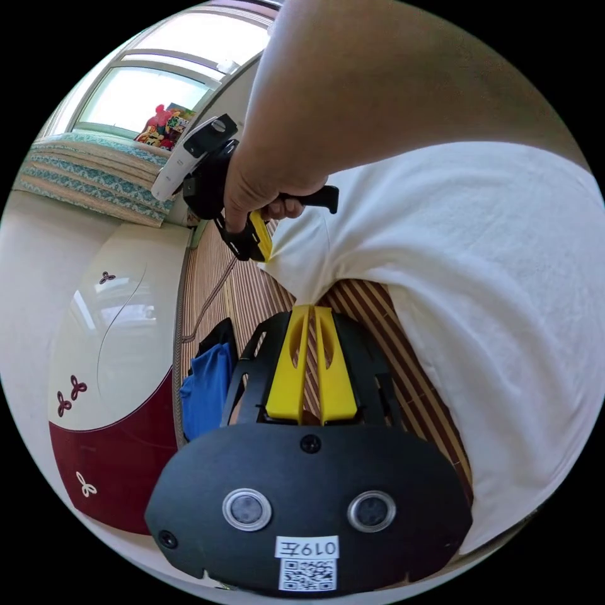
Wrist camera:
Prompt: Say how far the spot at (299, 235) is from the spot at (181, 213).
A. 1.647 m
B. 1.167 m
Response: A

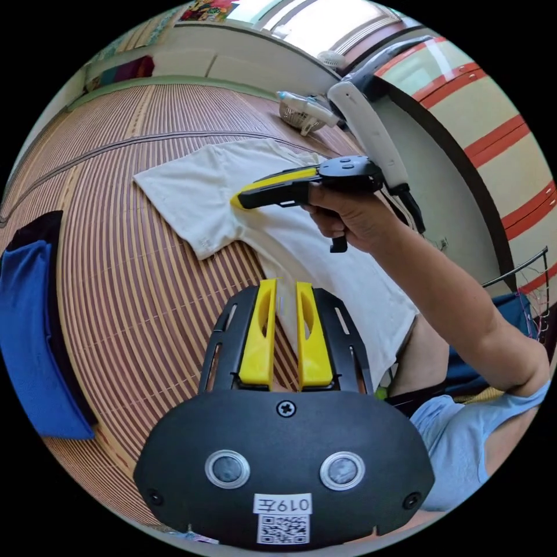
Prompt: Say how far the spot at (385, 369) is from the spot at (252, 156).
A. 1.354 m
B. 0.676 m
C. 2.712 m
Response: B

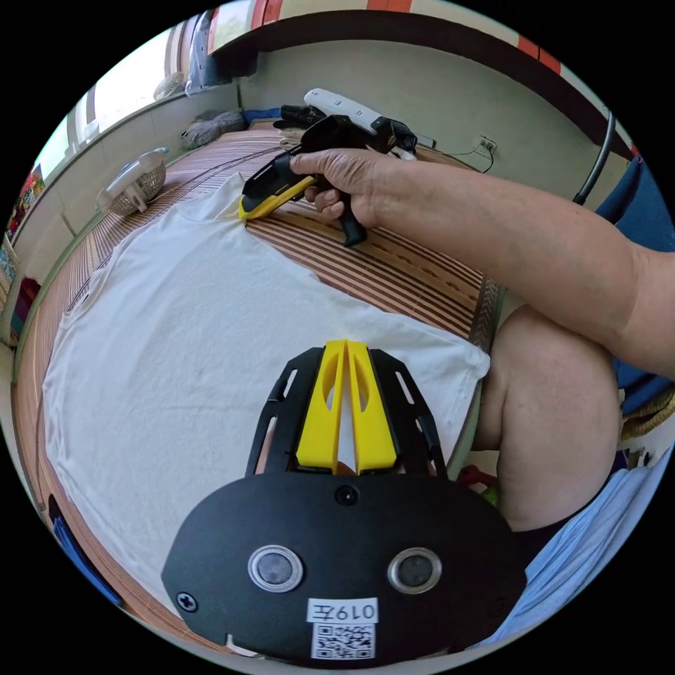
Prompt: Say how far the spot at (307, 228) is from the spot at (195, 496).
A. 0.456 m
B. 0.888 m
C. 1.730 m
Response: A

